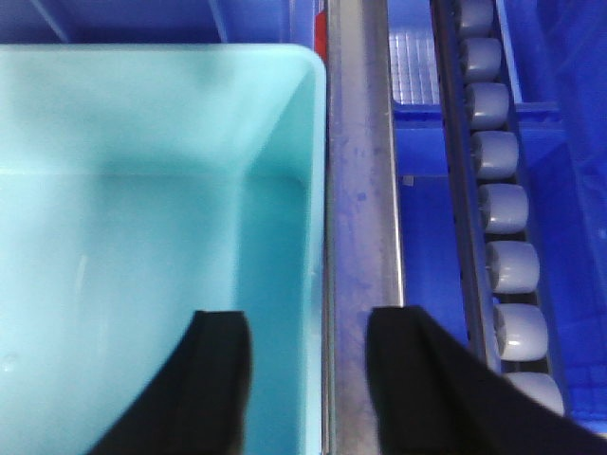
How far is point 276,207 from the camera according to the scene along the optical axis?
0.943 ft

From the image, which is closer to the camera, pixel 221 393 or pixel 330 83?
pixel 221 393

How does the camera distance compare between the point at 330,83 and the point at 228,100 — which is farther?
the point at 330,83

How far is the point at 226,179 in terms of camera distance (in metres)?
0.28

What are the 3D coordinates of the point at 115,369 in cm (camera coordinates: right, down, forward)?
(-10.2, 8.4, 25.8)

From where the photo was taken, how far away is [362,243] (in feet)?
0.82

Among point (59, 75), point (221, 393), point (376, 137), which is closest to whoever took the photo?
point (221, 393)

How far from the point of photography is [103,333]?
10.38 inches

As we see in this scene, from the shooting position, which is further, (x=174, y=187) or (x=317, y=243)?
(x=174, y=187)

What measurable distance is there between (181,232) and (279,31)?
0.12 metres

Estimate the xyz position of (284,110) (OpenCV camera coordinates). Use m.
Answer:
(-0.009, -0.049, 0.220)

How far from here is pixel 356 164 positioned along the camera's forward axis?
25.1 cm

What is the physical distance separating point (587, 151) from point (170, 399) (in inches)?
10.30

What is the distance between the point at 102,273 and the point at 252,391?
10.9 centimetres

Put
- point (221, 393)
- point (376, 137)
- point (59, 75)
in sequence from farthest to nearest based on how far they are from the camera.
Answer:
1. point (376, 137)
2. point (59, 75)
3. point (221, 393)

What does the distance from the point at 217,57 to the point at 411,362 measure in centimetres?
15.0

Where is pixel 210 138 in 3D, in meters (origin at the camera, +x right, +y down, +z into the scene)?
(-0.049, -0.040, 0.246)

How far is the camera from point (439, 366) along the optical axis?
0.09 meters

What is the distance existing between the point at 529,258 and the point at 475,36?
0.15 meters

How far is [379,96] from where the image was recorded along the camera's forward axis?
0.855 feet

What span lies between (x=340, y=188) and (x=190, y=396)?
179 mm

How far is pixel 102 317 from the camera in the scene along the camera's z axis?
26.6 cm

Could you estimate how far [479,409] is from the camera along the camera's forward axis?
72 mm
